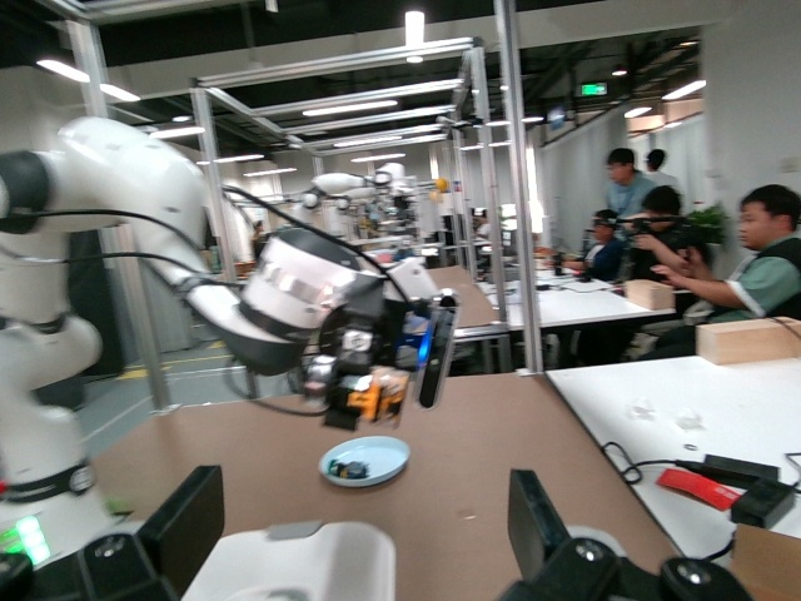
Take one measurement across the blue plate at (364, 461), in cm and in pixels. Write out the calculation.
Real size ~ 19.1 cm
Opposite edges: (319, 462), (407, 462)
Apparent size = 407 - 319 = 88 px
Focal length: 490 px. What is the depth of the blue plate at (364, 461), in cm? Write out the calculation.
Depth = focal length * real size / apparent size = 490 * 19.1 / 88 = 106.4 cm
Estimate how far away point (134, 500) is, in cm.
99.2
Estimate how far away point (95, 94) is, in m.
1.303
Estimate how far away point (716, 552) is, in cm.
66.4
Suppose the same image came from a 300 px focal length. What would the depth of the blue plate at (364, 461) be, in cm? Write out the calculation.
Depth = focal length * real size / apparent size = 300 * 19.1 / 88 = 65.1 cm
